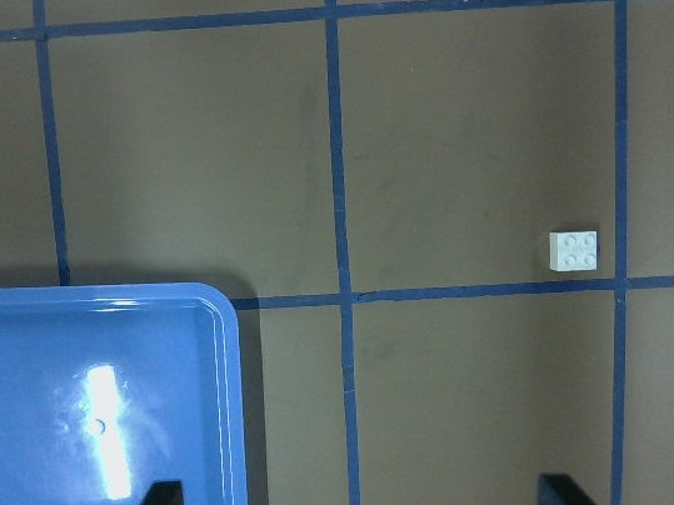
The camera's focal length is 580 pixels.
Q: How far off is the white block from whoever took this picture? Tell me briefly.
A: From the viewpoint of this photo, the white block is 48.0 centimetres away.
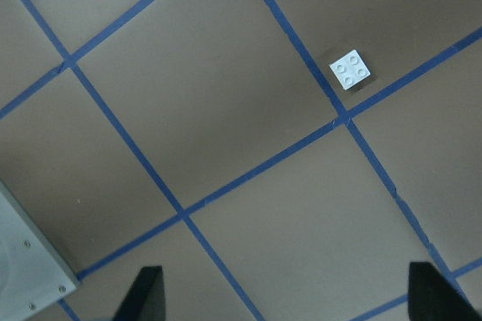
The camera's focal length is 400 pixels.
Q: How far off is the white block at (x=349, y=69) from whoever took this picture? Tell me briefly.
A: From the viewpoint of this photo, the white block at (x=349, y=69) is 43.2 centimetres away.
